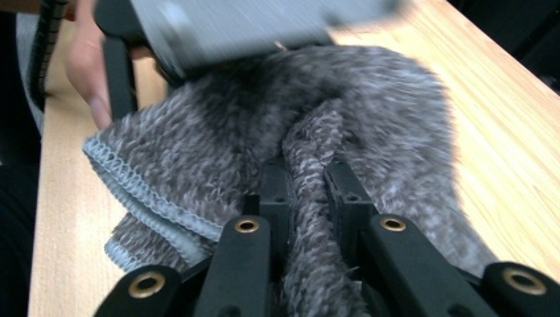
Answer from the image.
Q: Looking at this photo, what's the depth of the spot at pixel column 378, row 110, in cm?
A: 11.6
Q: please estimate depth for the spot at pixel column 252, row 208
Give it in cm.
A: 8.6
Q: Calculate the distance from the spot at pixel column 326, row 115 to the cloth located at column 370, row 111. Give it in cm.
A: 1.9
Q: In this image, is the spot at pixel column 326, row 115 over 20 cm away from the camera? Answer yes or no.
A: no
Q: i need the depth for the cloth located at column 370, row 111
Give it in cm.
A: 11.6
